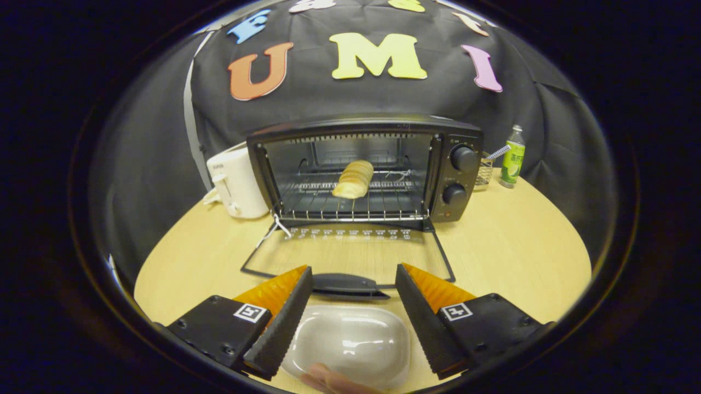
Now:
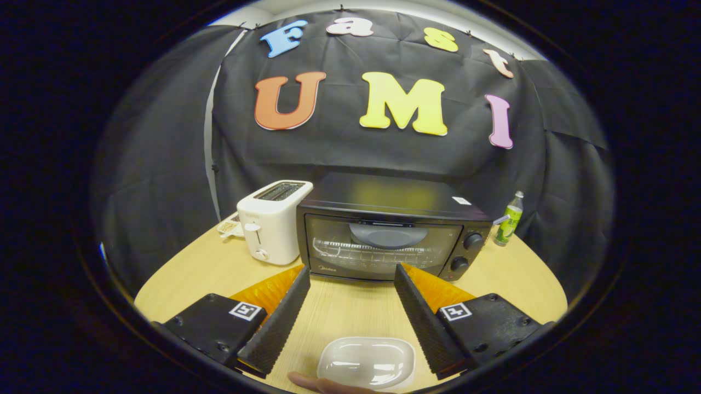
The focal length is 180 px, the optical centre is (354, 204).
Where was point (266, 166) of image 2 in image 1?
[247, 134]
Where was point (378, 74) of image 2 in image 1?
[345, 34]
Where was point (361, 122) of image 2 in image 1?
[334, 75]
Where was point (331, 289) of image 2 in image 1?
[304, 236]
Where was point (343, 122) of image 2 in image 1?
[316, 79]
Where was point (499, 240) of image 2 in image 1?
[504, 180]
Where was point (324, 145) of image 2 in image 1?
[299, 102]
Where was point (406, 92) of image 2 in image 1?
[376, 45]
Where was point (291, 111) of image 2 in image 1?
[264, 80]
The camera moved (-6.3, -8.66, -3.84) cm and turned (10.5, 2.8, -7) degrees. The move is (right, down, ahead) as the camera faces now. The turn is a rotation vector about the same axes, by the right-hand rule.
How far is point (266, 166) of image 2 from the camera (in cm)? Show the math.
Same point in image 1: (247, 134)
Lens distortion: too large to triangulate
Estimated depth ≈ 61.9 cm
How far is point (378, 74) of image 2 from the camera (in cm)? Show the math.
Same point in image 1: (345, 34)
Lens distortion: too large to triangulate
Estimated depth ≈ 53.4 cm
